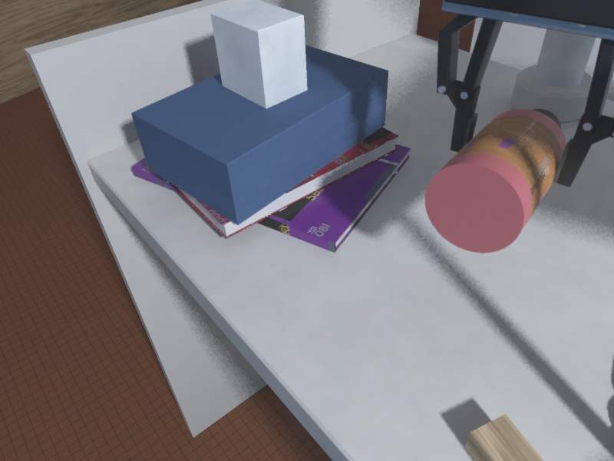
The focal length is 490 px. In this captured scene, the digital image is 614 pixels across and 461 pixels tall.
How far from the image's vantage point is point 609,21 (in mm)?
233

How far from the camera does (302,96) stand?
0.426m

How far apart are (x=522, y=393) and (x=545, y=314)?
70 millimetres

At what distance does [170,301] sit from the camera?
28.00 inches

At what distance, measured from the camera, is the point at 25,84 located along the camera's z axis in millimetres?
2088

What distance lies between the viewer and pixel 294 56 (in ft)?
1.326

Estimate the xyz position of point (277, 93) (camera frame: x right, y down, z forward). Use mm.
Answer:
(-25, -115, 411)

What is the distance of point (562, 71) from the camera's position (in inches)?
20.25

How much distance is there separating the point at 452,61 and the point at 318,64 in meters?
0.197

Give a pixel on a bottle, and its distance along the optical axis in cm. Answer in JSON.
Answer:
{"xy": [496, 180], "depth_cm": 25.7}

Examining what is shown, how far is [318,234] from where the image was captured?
1.325 ft

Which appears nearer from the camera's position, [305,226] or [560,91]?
[305,226]

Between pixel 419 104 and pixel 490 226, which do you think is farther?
pixel 419 104

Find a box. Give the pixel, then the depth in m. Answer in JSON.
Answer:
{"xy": [256, 140], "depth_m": 0.374}

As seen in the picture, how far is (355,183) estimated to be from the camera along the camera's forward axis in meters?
0.454

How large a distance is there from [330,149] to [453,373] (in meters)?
0.221

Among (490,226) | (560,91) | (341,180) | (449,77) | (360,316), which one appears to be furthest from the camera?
(560,91)

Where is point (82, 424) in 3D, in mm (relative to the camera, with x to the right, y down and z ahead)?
(-442, 382, 965)

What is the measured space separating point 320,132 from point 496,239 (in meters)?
0.196
